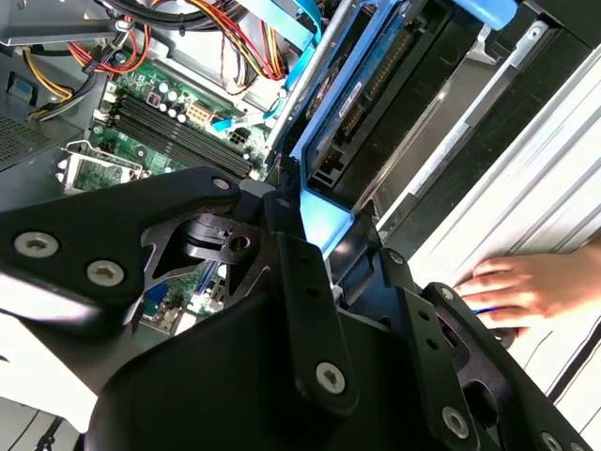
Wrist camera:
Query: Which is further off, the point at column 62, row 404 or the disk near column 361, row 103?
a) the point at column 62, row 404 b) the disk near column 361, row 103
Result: b
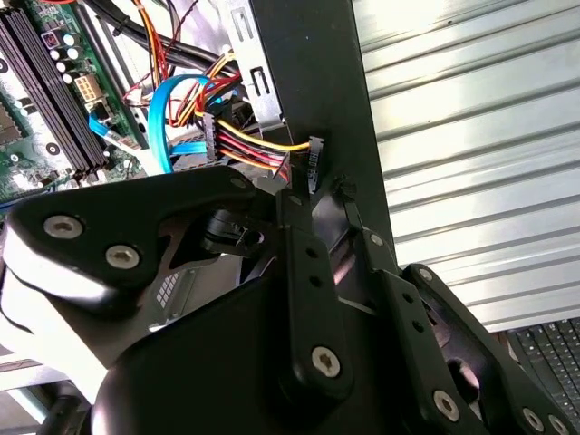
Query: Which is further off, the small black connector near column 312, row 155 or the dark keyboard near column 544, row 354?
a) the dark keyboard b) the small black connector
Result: a
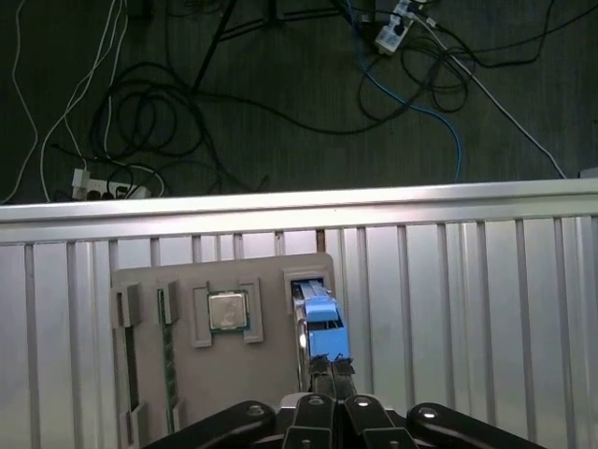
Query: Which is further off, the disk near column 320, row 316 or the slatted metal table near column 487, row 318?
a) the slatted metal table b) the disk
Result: a
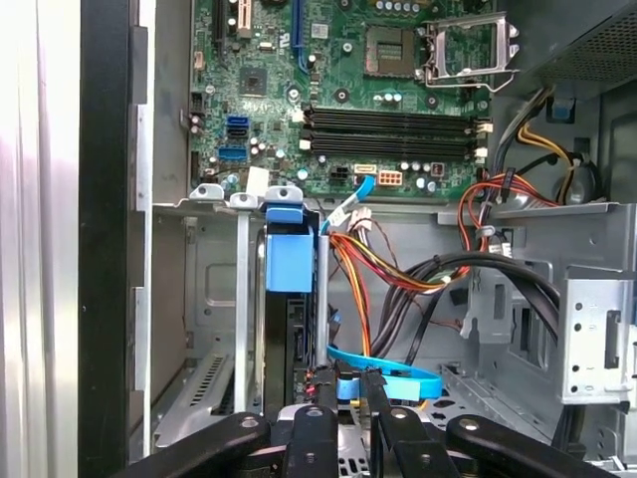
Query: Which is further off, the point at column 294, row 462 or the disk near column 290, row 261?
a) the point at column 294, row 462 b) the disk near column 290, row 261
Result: b
